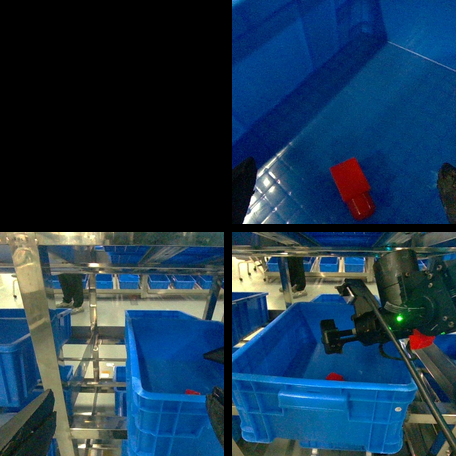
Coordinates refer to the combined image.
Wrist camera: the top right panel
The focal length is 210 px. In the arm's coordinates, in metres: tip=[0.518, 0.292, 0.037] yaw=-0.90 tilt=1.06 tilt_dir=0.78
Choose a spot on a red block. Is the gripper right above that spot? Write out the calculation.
Red block: pixel (351, 187)
Going straight down, the gripper lands at: (362, 188)
Offset right in the image ≈ -0.010 m
Offset up in the image ≈ 0.002 m
Image right, in the arm's axes = (cos(yaw), sin(yaw)) = (cos(-0.90), sin(-0.90)) = (0.622, -0.783)
Image up, in the arm's axes = (-sin(yaw), cos(yaw)) = (0.783, 0.622)
Move = offset right × image right + offset up × image up = -0.010 × (0.622, -0.783) + 0.002 × (0.783, 0.622) = (-0.005, 0.009) m
New position = tip + move = (0.518, 0.292) + (-0.005, 0.009) = (0.513, 0.301) m
Distance to move = √((-0.005)² + 0.009²) = 0.010 m
Lined up (within 0.02 m)? 0.010 < 0.02, so yes
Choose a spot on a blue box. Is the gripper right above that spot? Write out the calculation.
Blue box: pixel (234, 91)
Going straight down, the gripper lands at: (362, 188)
Offset right in the image ≈ -0.136 m
Offset up in the image ≈ 0.102 m
Image right, in the arm's axes = (cos(yaw), sin(yaw)) = (cos(-0.90), sin(-0.90)) = (0.622, -0.783)
Image up, in the arm's axes = (-sin(yaw), cos(yaw)) = (0.783, 0.622)
Move = offset right × image right + offset up × image up = -0.136 × (0.622, -0.783) + 0.102 × (0.783, 0.622) = (-0.005, 0.170) m
New position = tip + move = (0.518, 0.292) + (-0.005, 0.170) = (0.513, 0.462) m
Distance to move = √((-0.005)² + 0.170²) = 0.170 m
Lined up (within 0.02 m)? 0.170 ≥ 0.02, so no
